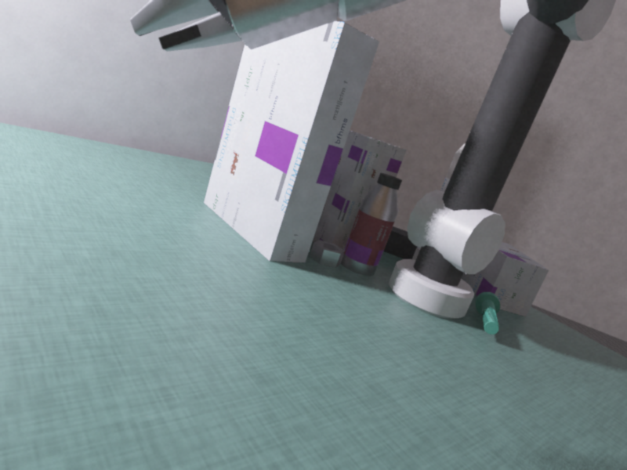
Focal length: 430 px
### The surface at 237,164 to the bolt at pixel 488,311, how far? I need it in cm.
about 37.0 cm

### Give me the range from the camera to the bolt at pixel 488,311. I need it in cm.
about 52.1 cm

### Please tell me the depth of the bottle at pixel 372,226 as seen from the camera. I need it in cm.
about 55.1 cm

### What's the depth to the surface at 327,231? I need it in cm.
about 60.9 cm

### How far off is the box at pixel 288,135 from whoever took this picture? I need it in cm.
about 49.6 cm

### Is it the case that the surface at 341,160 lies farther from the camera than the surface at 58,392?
yes

